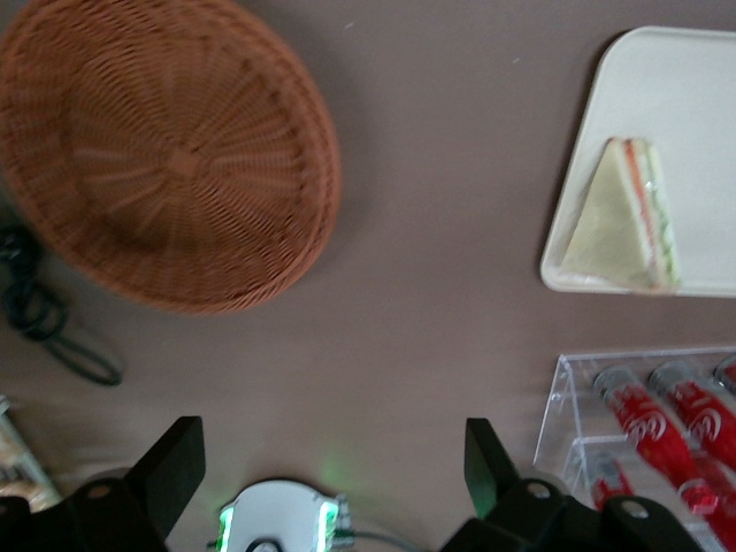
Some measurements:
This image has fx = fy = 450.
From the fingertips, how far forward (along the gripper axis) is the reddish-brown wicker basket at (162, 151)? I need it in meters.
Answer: 0.278 m
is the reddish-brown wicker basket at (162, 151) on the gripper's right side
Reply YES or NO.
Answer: NO
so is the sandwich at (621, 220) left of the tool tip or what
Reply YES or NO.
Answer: NO
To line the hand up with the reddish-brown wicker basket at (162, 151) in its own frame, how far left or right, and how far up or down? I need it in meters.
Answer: 0.181 m to the left; 0.131 m up
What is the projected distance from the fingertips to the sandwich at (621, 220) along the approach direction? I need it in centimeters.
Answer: 26.4 cm
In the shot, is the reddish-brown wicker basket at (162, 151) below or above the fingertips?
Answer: above
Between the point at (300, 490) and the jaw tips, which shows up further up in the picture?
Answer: the jaw tips
